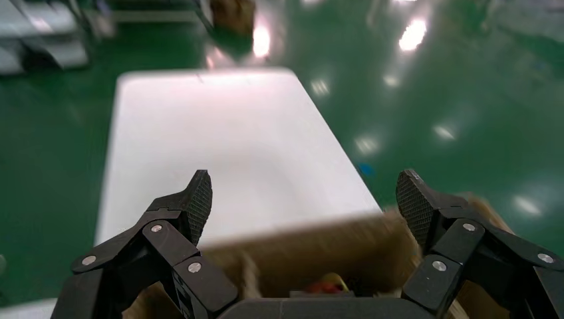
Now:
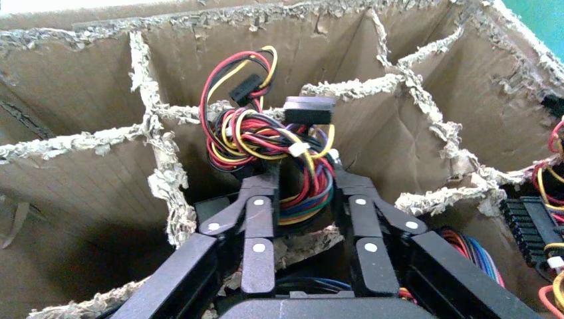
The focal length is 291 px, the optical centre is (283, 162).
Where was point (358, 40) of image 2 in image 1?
[399, 240]
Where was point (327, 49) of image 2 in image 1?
[376, 245]
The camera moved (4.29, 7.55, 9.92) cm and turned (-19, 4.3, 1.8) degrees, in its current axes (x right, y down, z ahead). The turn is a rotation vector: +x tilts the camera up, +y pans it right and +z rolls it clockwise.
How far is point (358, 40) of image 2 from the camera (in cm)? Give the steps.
In image 1: (399, 240)
Lens distortion: small
Without the rotation = (399, 240) rotated by (19, -4.3, -1.8) degrees = (372, 138)
Disparity in y = 138 - 40 = 98 px
Pixels from centre = 138 - 162 = -24 px
Depth = (focal length * move down - pixels from centre * move ahead) / disparity = (291 * 7.55 - (-24) * 9.92) / 98 = (2197.05 - (-238.08)) / 98 = 2435.13 / 98 = 24.8 cm
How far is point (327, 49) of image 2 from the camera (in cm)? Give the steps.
In image 1: (376, 245)
Lens distortion: small
Without the rotation = (376, 245) rotated by (19, -4.3, -1.8) degrees = (350, 143)
Disparity in y = 143 - 49 = 94 px
Pixels from centre = 143 - 162 = -19 px
Depth = (focal length * move down - pixels from centre * move ahead) / disparity = (291 * 7.55 - (-19) * 9.92) / 94 = (2197.05 - (-188.48)) / 94 = 2385.53 / 94 = 25.4 cm
